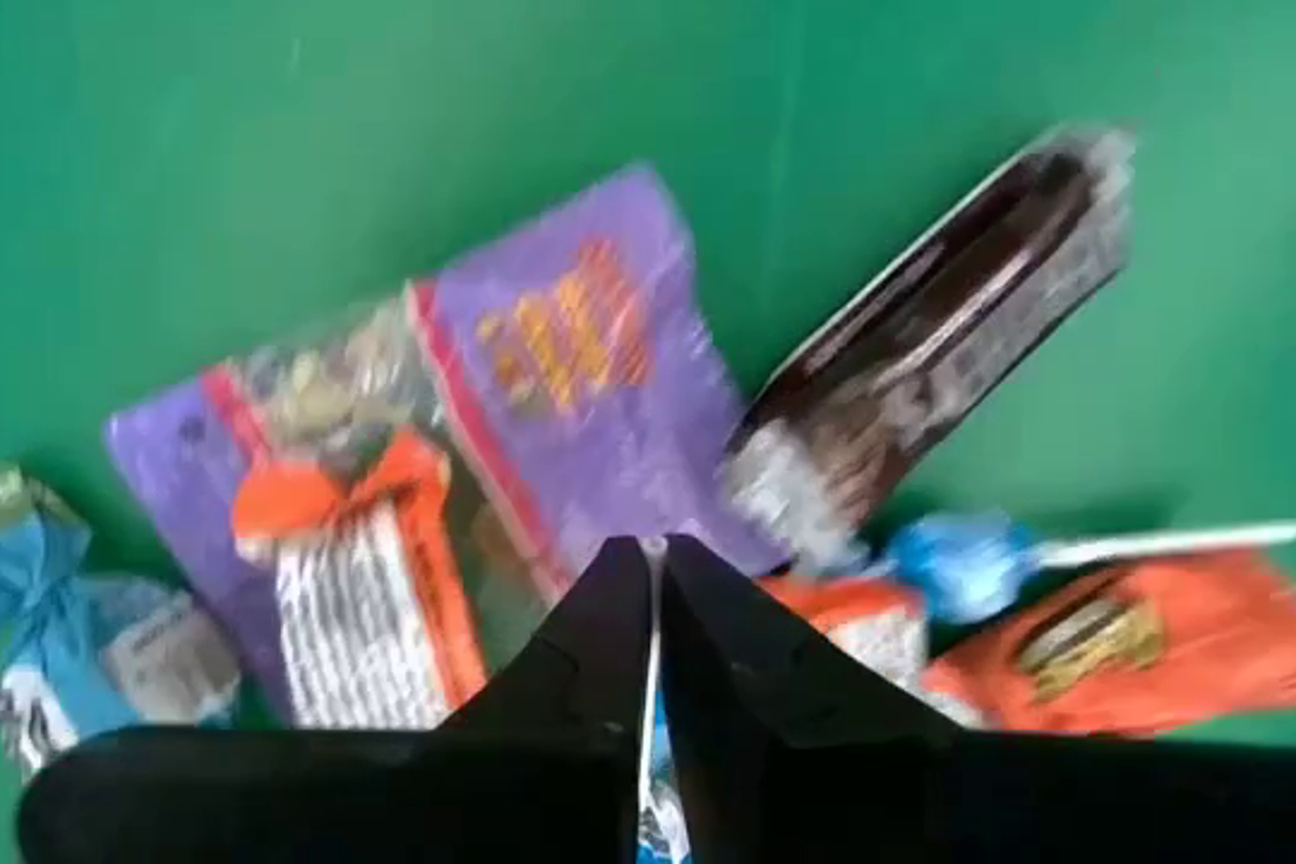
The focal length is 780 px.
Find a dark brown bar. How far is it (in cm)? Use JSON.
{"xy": [946, 303], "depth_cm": 12.9}
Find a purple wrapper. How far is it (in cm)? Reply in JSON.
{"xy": [565, 361], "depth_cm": 12.2}
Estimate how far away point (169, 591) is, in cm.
12.1
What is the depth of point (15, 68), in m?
0.114
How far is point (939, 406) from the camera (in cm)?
13.1
